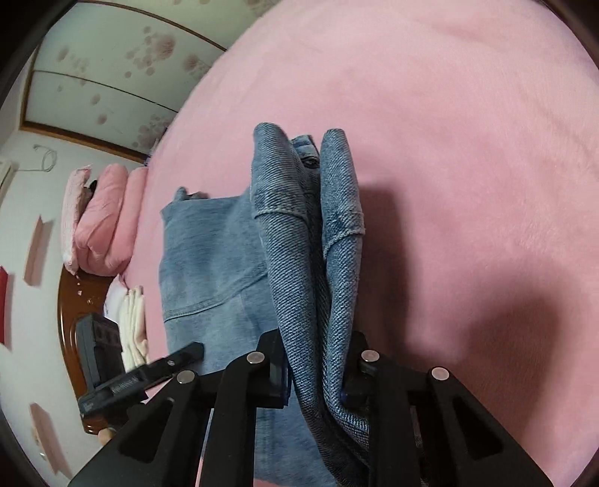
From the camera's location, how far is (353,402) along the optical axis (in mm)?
65

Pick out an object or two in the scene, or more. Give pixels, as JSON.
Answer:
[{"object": "pink blanket", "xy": [468, 131]}, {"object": "wooden headboard", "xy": [70, 300]}, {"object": "jeans", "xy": [299, 225]}]
